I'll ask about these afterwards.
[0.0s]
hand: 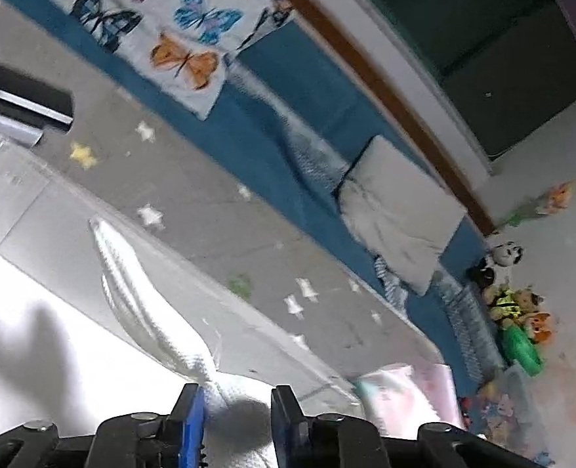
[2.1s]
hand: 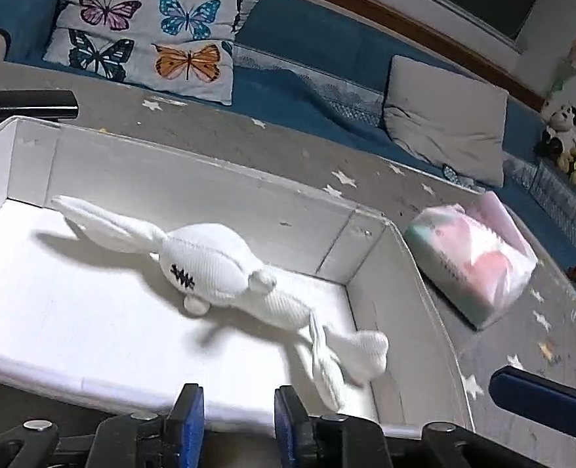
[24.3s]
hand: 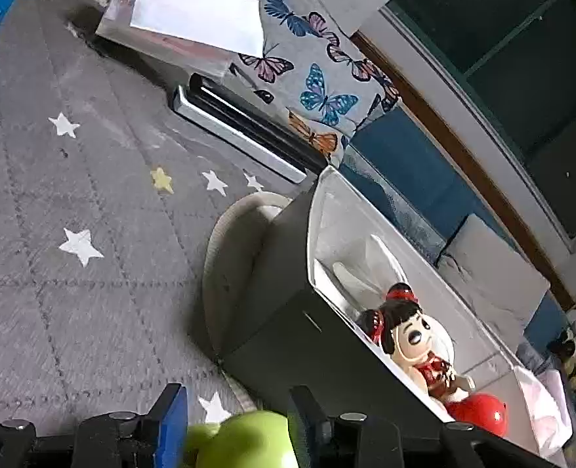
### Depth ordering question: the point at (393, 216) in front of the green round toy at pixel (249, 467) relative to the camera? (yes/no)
no

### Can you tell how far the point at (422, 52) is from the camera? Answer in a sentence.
The point at (422, 52) is at a depth of 7.8 ft.

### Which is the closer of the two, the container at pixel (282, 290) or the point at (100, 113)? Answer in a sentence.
Comparing how far the container at pixel (282, 290) and the point at (100, 113) are from the camera, the nearer is the container at pixel (282, 290).

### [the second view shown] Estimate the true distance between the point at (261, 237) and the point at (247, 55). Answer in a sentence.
The point at (261, 237) and the point at (247, 55) are 5.2 ft apart.

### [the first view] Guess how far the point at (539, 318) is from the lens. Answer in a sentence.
In camera coordinates, the point at (539, 318) has a depth of 7.1 ft.

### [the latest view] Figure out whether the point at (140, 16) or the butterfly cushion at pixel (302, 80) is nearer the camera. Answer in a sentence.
Weighing the butterfly cushion at pixel (302, 80) against the point at (140, 16) for camera distance, the nearer is the point at (140, 16).

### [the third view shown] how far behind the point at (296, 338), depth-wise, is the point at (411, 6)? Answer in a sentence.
The extra depth of the point at (411, 6) over the point at (296, 338) is 7.2 ft.

